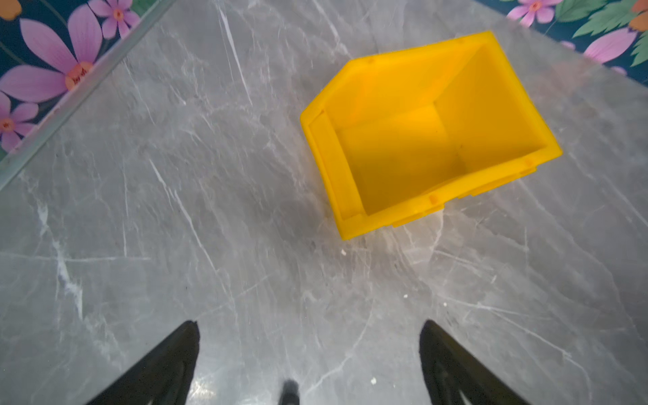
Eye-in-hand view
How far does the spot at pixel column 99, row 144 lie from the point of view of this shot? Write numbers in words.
Twenty-three centimetres
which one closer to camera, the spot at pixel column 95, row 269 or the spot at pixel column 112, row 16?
The spot at pixel column 95, row 269
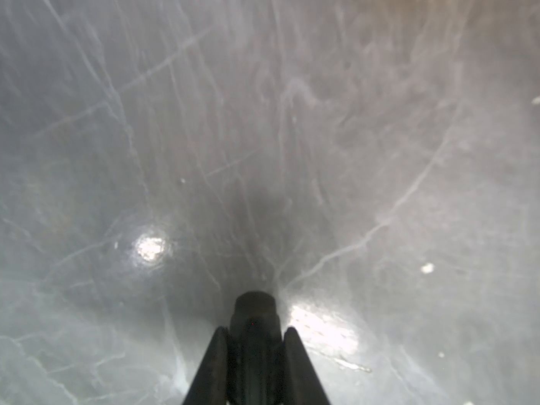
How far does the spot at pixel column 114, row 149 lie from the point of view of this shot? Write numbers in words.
Nine centimetres
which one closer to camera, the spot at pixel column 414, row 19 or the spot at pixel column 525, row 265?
The spot at pixel column 414, row 19
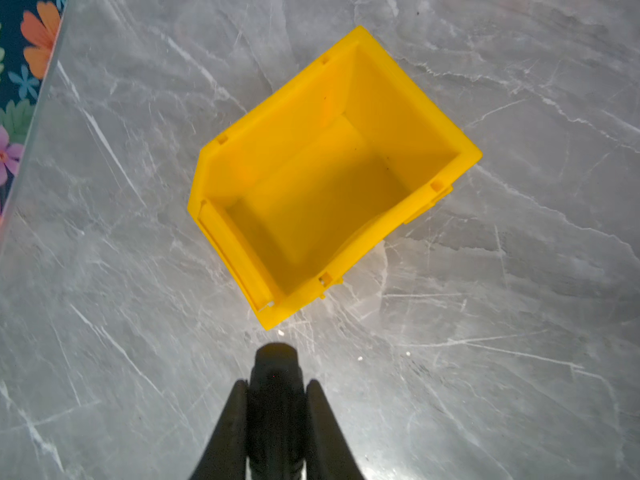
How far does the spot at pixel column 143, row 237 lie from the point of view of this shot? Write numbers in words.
Twenty-four centimetres
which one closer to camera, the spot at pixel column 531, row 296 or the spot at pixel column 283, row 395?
The spot at pixel column 283, row 395
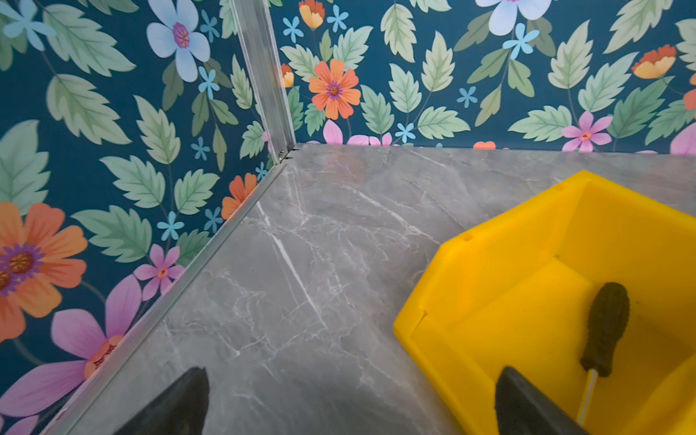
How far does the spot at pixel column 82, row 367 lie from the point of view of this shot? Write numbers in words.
Twenty-six centimetres
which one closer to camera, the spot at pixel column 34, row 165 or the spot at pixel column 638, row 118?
The spot at pixel column 34, row 165
